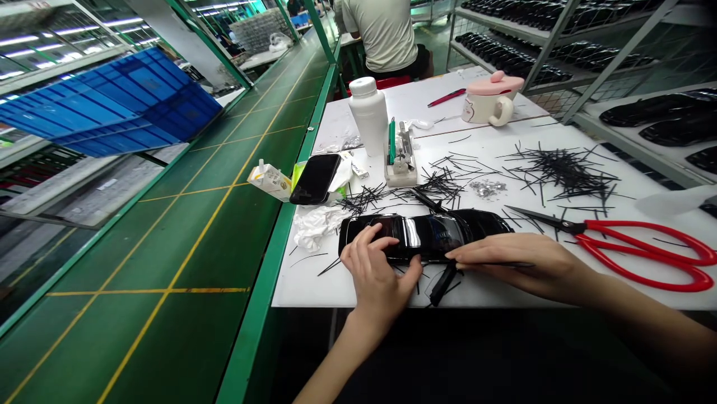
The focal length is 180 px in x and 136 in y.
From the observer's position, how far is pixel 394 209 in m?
0.323

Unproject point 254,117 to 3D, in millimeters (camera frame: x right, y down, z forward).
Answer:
(-529, -528, 846)

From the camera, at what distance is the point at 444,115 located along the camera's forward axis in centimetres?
49.8

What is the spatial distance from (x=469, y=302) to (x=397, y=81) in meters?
1.782

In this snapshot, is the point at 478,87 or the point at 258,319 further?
the point at 478,87

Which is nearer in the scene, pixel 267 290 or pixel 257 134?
pixel 267 290

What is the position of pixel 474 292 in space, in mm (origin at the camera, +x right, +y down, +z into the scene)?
(138, 153, 226)

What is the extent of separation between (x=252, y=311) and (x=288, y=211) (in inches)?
9.39

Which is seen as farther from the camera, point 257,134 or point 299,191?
point 257,134

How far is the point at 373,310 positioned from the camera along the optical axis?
200 mm

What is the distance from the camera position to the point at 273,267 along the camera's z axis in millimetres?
328

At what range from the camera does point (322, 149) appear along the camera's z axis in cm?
52.1

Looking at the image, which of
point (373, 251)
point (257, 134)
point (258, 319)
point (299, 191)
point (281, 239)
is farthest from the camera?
point (257, 134)

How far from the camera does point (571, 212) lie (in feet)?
0.849

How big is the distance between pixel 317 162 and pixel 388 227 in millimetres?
280

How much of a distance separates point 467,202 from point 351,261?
0.755 feet

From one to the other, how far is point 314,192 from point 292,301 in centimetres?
29.3

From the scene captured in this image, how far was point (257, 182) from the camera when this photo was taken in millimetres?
341

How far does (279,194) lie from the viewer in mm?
387

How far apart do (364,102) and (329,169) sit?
19.3 centimetres

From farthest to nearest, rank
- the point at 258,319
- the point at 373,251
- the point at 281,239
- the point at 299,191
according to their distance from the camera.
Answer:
the point at 299,191 → the point at 281,239 → the point at 258,319 → the point at 373,251

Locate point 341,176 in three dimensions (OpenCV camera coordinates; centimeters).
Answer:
(-4.8, -6.8, 35.9)

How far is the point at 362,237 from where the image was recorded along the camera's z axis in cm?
23.0
